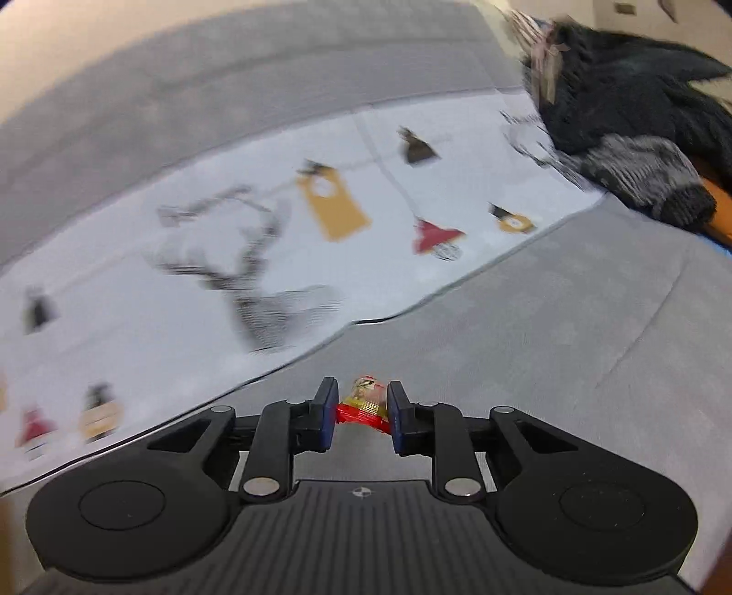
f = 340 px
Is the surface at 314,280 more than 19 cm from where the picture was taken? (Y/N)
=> Y
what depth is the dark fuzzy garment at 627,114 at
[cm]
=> 47.4 cm
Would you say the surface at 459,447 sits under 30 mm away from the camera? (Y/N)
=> N
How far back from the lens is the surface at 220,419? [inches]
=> 3.3 in
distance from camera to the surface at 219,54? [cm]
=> 36.9 cm
